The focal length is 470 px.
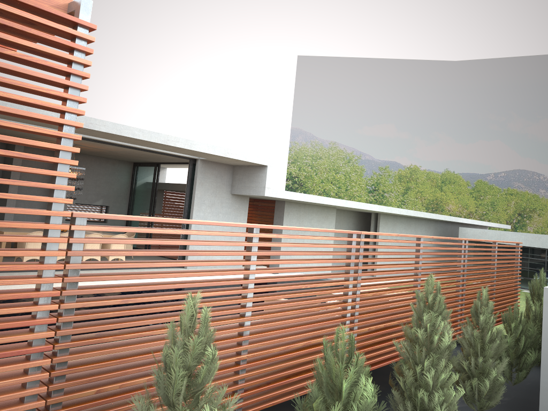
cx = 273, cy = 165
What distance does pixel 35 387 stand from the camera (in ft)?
9.80

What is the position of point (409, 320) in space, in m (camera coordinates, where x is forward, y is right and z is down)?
(6.81, 1.95, 2.23)

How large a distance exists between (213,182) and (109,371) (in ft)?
37.1

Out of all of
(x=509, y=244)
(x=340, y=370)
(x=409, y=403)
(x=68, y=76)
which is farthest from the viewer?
(x=509, y=244)

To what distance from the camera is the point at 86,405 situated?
3208 millimetres

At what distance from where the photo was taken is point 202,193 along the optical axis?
14.3 meters

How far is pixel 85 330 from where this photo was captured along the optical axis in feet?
10.5

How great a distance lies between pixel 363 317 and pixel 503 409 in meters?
4.54

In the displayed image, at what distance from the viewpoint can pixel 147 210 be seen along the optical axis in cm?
1700

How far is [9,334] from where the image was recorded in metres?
2.91

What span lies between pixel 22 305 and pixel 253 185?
38.2ft

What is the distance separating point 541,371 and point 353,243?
4.33 m

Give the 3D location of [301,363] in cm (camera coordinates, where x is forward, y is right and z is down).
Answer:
(510, 30, 213)

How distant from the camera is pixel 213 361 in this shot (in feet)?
9.65

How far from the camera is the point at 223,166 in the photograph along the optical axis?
1495 centimetres

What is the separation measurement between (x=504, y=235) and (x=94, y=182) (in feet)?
65.1

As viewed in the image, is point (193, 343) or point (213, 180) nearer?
point (193, 343)

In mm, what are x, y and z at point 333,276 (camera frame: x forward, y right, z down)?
(5379, 673, 1264)

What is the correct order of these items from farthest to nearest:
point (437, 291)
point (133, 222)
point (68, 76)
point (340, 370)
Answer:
point (133, 222), point (437, 291), point (340, 370), point (68, 76)

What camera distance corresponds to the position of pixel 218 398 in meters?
2.89

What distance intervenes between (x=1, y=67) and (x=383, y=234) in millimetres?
4831

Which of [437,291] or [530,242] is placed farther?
[530,242]

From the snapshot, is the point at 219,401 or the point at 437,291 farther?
the point at 437,291
